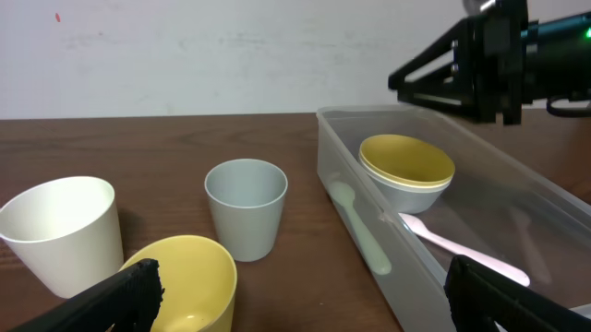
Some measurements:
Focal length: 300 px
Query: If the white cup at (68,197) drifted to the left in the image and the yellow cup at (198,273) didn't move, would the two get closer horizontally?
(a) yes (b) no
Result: (b) no
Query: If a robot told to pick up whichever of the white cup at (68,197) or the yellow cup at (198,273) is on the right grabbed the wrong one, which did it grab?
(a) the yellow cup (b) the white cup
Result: (b) the white cup
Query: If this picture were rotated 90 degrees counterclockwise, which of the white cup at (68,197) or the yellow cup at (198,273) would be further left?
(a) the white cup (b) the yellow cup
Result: (a) the white cup
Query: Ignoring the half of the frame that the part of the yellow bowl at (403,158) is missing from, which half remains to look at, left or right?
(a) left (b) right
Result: (b) right
